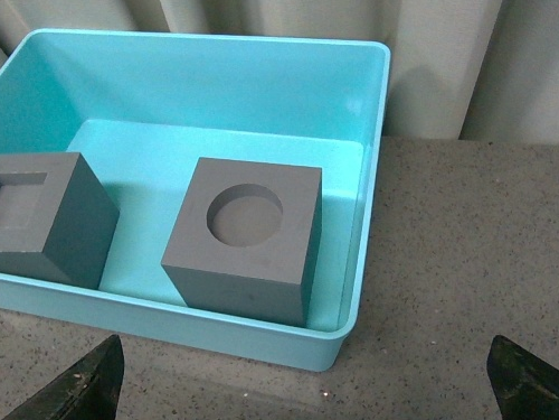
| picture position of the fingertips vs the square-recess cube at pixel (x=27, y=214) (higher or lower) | Lower. |
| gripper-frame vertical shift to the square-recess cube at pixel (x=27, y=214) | 0.075 meters down. |
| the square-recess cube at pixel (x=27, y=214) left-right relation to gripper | Left. |
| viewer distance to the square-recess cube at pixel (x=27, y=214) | 0.332 meters. |
